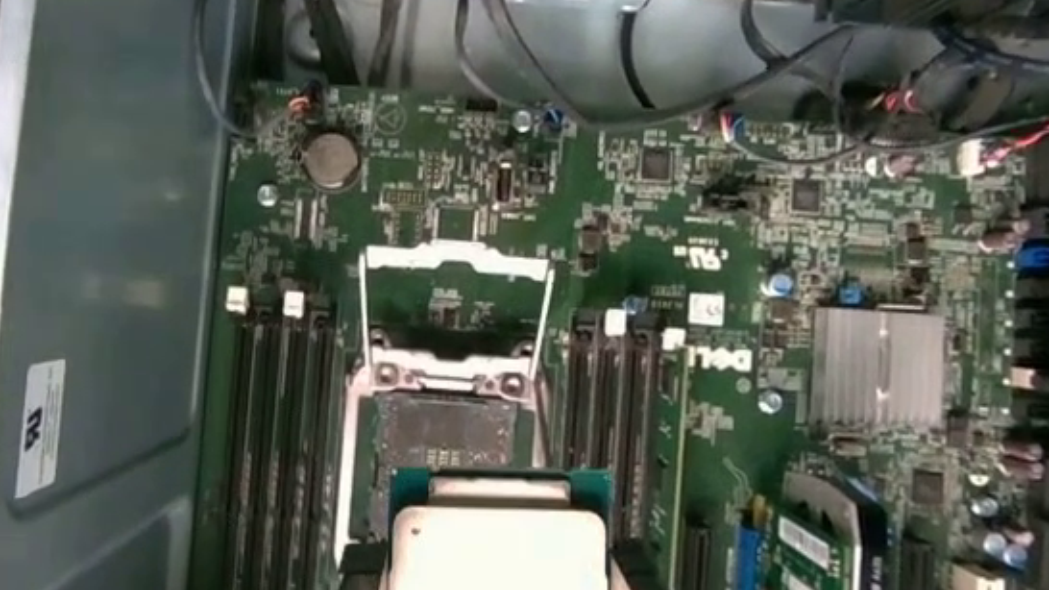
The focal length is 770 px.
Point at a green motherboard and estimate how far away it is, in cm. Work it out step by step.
Position in the image: (732, 329)
Endpoints: (207, 363), (1008, 391)
Size in pixels = √((1008 - 207)² + (391 - 363)²) = 801 px
Real size ≈ 30.1 cm
Depth = focal length × real size / size in pixels = 770 × 30.1 / 801 = 28.9 cm
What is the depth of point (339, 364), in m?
0.286
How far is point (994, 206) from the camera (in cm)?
28.9
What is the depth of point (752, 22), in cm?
27.8
